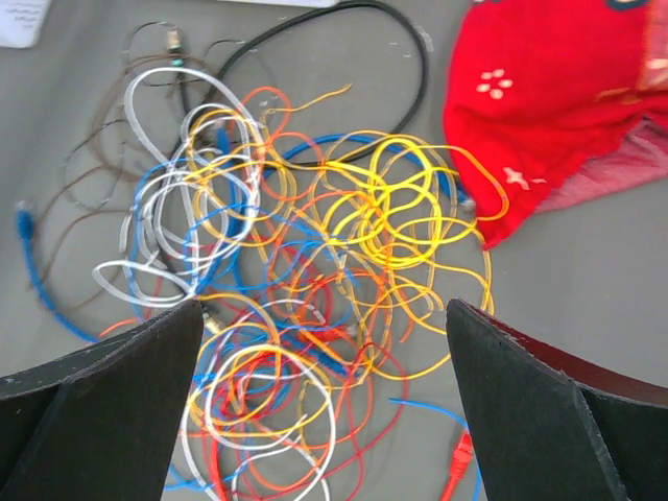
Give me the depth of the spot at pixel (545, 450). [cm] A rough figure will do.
Looking through the camera, the spot at pixel (545, 450) is about 8 centimeters away.

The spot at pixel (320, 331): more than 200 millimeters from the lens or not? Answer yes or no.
Yes

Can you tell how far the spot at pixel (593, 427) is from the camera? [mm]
Relative to the camera, the spot at pixel (593, 427) sits at a depth of 67 millimeters.

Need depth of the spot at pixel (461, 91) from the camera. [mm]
Measured from the camera, the spot at pixel (461, 91) is 344 millimeters away.

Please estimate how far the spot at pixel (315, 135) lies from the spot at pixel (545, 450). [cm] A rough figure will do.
The direct distance between the spot at pixel (315, 135) and the spot at pixel (545, 450) works out to 37 centimeters.

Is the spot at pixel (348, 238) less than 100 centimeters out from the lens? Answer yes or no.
Yes

